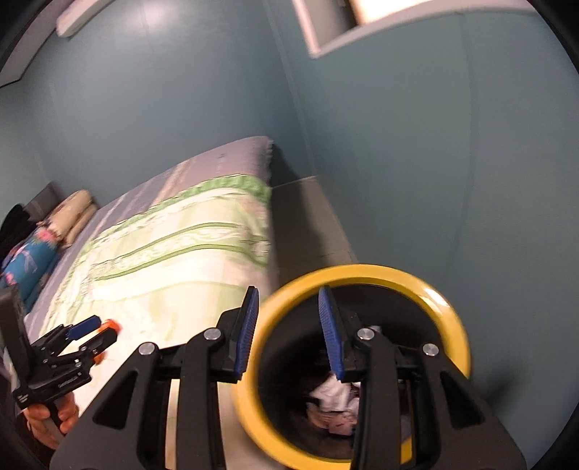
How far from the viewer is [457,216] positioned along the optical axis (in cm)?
22.4

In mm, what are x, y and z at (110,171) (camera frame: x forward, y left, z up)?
(1442, 1584, 566)

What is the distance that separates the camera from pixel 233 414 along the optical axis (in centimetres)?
21.0

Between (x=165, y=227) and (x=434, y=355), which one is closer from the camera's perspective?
(x=434, y=355)

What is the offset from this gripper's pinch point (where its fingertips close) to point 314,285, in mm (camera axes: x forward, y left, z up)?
(164, -32, -32)

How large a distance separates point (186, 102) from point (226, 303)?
153.2cm

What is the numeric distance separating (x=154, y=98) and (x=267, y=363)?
1.78 m

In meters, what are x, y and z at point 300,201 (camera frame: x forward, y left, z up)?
(1.519, -0.076, 0.229)

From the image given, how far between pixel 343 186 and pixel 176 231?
643 millimetres

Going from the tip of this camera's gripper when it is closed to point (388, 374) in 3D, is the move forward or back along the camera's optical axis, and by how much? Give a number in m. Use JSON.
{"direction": "back", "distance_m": 0.070}

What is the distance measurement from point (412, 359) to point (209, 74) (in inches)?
66.75

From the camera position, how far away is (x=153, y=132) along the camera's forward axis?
4.399ft

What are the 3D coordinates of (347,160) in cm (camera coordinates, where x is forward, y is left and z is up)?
(68.6, -19.2, 24.4)

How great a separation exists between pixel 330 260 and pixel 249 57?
139.8 centimetres

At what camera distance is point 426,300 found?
229 mm

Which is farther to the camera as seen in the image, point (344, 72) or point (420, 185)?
point (344, 72)

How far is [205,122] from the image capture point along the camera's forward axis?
4.520 feet

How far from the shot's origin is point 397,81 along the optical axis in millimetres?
244

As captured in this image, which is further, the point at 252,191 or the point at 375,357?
the point at 252,191

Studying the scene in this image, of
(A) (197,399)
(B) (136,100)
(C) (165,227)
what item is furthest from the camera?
(B) (136,100)

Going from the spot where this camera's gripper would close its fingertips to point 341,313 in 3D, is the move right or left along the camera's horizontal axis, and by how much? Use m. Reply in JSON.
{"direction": "right", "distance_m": 0.023}

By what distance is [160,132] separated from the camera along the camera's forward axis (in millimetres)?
1359

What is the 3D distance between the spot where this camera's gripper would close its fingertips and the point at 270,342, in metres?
0.18

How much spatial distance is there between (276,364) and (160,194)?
45.04 inches

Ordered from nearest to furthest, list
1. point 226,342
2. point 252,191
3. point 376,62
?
point 226,342, point 376,62, point 252,191

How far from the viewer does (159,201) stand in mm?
975

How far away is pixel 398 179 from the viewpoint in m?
0.37
